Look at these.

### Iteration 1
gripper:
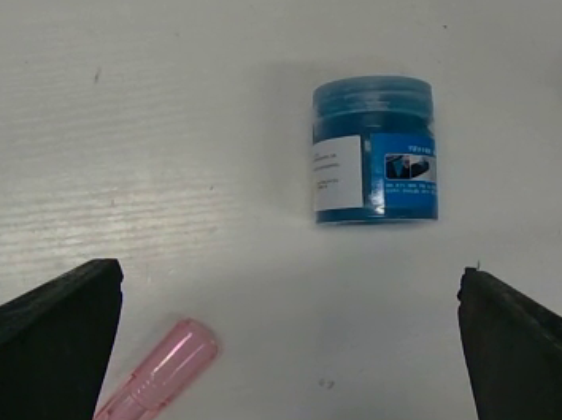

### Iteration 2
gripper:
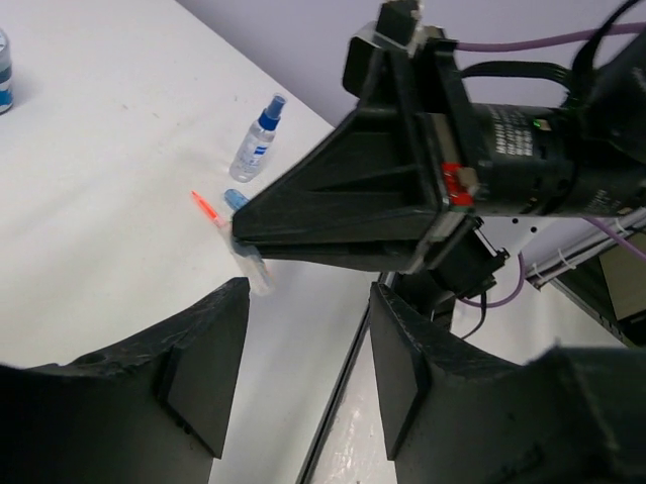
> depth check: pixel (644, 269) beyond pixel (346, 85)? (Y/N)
Y
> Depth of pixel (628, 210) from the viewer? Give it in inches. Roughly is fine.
8 inches
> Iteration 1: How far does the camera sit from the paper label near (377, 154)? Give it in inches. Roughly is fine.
12 inches
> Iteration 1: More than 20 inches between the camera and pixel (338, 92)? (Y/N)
N
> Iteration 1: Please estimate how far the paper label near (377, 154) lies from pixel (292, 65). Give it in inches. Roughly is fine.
4 inches
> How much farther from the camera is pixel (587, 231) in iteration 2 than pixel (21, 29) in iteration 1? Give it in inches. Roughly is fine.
15 inches
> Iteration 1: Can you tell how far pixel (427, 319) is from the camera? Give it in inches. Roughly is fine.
14 inches
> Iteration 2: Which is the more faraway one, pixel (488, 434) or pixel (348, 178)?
Pixel (348, 178)
